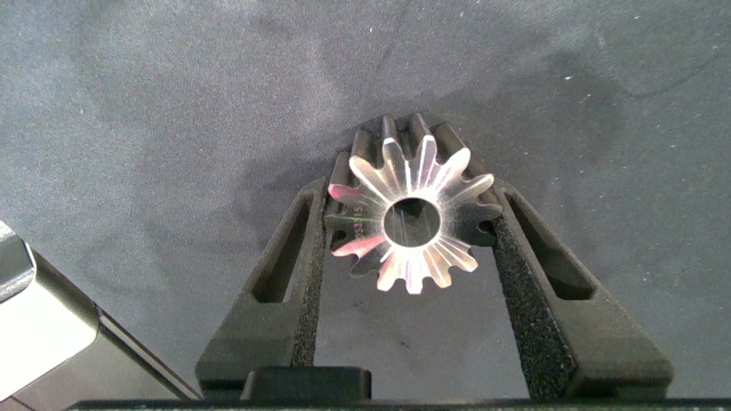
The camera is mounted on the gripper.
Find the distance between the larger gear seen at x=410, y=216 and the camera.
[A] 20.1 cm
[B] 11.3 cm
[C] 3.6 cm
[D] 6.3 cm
B
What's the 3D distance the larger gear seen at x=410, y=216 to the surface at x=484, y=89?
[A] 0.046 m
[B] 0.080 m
A
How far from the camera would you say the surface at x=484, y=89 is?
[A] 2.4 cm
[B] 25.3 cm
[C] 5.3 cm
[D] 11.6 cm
D
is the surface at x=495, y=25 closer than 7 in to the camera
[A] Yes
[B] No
A
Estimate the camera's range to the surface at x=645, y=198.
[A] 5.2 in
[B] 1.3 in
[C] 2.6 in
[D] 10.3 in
A
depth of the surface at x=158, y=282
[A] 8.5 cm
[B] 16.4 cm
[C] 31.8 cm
B
